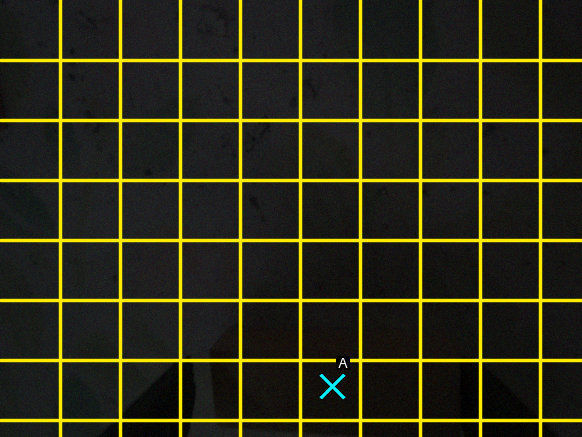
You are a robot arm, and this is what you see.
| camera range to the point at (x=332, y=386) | 93 mm |
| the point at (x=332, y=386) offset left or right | Right 3 mm |
